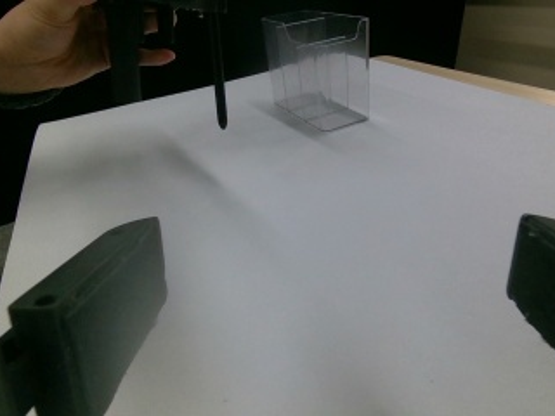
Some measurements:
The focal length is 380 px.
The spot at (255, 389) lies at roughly 17 centimetres from the camera.
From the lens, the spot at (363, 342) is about 18 centimetres away.
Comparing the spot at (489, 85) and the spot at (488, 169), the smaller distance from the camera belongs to the spot at (488, 169).
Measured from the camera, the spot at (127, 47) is 32 centimetres away.
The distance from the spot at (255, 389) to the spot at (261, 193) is 17 centimetres.
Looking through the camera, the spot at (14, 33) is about 30 centimetres away.
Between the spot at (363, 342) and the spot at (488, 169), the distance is 19 centimetres.
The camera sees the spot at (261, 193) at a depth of 31 centimetres.
